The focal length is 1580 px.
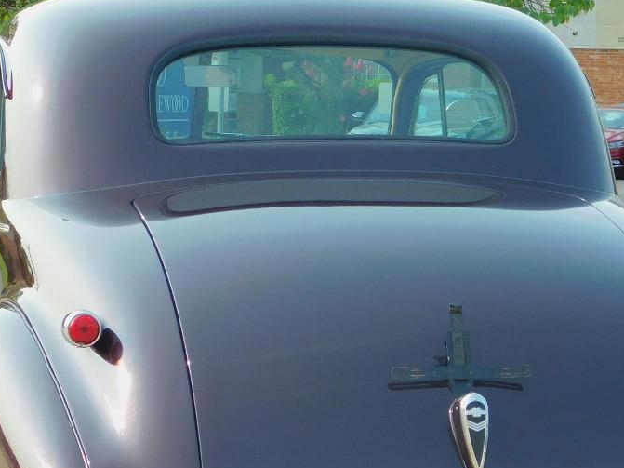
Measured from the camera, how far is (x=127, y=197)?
423cm

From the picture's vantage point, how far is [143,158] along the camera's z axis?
4357 millimetres

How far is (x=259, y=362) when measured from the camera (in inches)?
140

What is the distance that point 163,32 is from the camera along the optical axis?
14.9ft

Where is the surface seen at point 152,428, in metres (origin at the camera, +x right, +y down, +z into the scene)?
(-0.35, 0.42, 3.42)

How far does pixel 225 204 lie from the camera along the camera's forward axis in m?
4.10

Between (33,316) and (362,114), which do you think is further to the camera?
(362,114)

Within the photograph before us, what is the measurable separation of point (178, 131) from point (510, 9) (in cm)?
118

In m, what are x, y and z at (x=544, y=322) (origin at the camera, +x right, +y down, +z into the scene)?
(0.54, 0.21, 3.70)

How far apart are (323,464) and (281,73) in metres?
1.51

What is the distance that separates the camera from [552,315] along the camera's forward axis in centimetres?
373

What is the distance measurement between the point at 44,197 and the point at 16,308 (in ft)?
1.58

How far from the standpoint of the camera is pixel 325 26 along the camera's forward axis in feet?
15.1

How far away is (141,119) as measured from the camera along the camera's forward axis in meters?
4.41

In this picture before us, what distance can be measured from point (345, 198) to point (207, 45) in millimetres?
696

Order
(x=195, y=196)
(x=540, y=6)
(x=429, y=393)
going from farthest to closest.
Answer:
1. (x=540, y=6)
2. (x=195, y=196)
3. (x=429, y=393)

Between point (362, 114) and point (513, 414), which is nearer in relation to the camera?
point (513, 414)

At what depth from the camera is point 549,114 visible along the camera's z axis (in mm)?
4656

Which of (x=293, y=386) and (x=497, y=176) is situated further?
(x=497, y=176)

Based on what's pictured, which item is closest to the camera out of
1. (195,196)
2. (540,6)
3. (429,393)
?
(429,393)

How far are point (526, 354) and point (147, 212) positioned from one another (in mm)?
1082

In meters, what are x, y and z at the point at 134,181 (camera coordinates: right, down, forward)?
(-0.48, -0.14, 4.31)

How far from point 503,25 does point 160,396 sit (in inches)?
74.4
